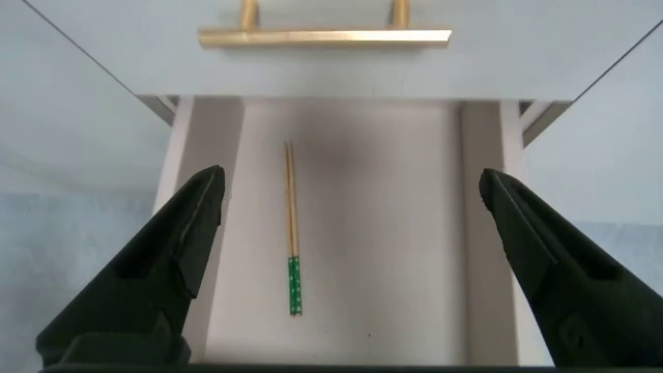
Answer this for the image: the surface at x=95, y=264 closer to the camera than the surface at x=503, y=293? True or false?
false
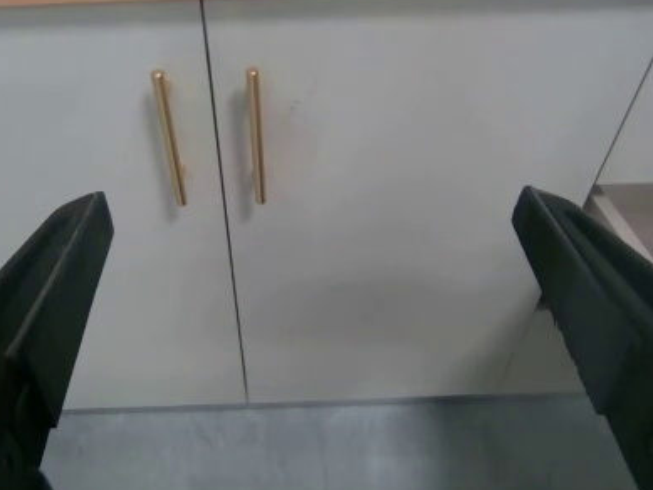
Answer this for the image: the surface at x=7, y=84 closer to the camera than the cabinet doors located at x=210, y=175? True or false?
true
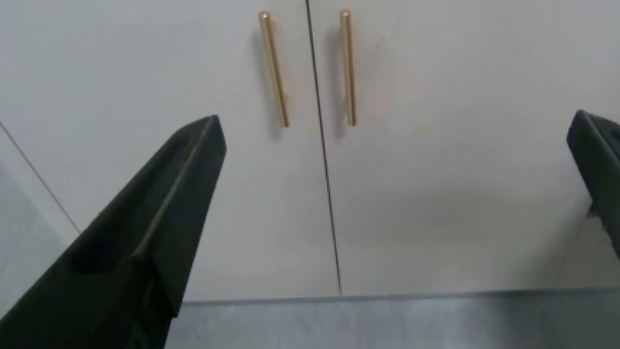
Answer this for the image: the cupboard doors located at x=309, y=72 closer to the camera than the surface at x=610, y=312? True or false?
true
